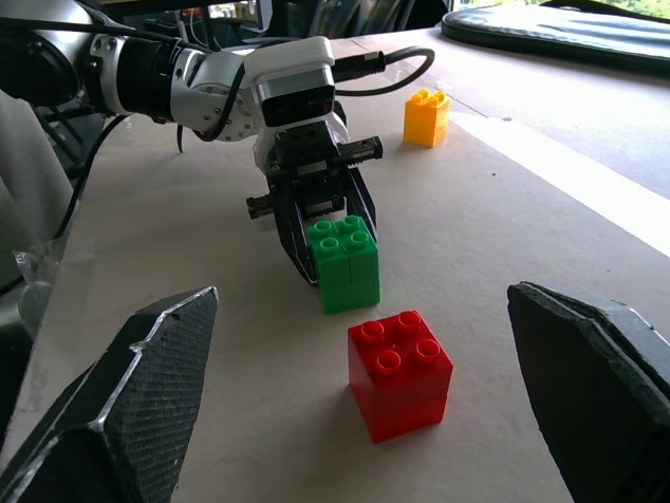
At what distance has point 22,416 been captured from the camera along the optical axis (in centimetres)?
18.3

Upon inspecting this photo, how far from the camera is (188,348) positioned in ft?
0.27

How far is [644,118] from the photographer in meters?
0.41

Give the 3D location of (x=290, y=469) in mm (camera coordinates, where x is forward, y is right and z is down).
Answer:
(160, -17, 84)

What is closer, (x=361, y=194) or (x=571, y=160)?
(x=361, y=194)

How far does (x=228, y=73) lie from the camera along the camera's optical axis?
306mm

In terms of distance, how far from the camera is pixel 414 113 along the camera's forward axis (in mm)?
370

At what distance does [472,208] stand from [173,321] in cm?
25.9

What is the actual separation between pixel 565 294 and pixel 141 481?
0.08m

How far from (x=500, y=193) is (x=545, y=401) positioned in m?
0.25

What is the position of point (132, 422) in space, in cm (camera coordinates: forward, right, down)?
(6.2, -3.0, 2.6)

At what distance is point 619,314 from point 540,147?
34.1 cm

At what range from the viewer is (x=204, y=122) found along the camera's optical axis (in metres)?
0.32

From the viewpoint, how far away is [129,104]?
1.038 ft

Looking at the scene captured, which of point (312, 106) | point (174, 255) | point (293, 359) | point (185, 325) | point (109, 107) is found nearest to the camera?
point (185, 325)

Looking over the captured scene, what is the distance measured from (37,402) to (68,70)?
230mm

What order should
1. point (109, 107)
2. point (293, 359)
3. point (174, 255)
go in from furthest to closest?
point (109, 107)
point (174, 255)
point (293, 359)

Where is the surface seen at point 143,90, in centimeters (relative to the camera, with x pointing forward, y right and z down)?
(30.7, -14.3, -12.0)

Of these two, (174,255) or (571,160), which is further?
(571,160)

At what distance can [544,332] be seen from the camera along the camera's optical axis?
8.2 centimetres

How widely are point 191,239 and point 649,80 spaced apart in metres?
0.56

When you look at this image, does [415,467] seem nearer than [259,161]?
Yes

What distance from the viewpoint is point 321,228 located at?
0.723 ft
